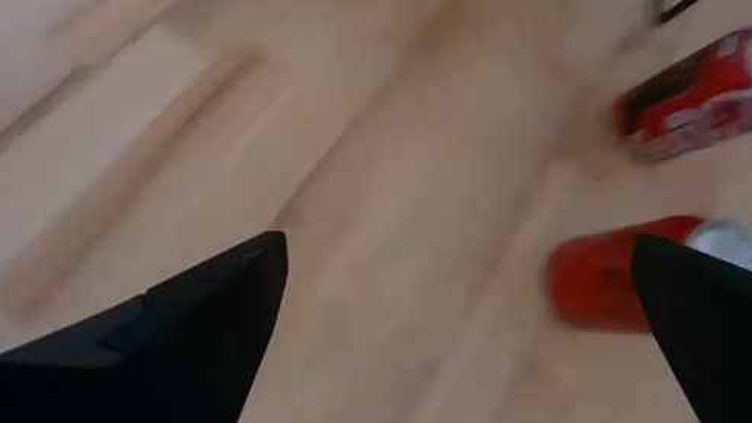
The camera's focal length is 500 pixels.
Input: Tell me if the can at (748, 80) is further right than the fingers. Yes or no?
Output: Yes
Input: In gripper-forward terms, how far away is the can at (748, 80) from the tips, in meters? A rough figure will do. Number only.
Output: 0.20
